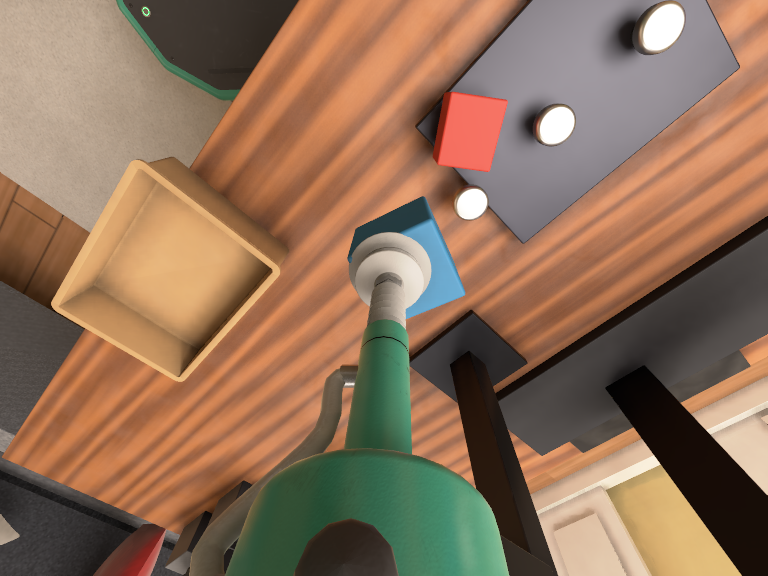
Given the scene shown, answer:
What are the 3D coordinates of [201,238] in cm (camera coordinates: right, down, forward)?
(-22.0, -6.0, 42.4)

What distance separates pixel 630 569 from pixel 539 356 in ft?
5.971

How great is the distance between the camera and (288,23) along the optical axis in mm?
325

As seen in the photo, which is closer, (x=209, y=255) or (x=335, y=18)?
(x=335, y=18)

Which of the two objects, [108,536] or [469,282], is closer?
[469,282]

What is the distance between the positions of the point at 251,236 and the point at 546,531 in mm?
2328

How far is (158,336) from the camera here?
47.4cm

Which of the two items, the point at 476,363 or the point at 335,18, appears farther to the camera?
the point at 476,363

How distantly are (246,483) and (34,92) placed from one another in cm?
139.1

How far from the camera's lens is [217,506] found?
667 mm

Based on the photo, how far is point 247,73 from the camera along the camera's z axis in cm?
88.7

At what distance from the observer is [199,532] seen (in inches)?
26.45

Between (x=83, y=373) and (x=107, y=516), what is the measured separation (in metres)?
1.490

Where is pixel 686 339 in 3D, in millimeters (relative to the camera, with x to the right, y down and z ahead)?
(396, 67, 460)

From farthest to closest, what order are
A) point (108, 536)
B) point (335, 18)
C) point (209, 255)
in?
point (108, 536), point (209, 255), point (335, 18)

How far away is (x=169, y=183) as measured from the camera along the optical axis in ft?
1.107

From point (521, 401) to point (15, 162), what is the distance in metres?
1.756

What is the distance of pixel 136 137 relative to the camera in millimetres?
1179

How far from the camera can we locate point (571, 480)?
6.477 ft

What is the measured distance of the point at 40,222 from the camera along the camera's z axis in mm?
1353

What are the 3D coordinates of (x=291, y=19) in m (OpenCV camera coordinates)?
(-0.085, -0.247, 0.323)

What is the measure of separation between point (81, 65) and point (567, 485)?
2.804 metres

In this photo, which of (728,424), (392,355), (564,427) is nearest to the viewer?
(392,355)
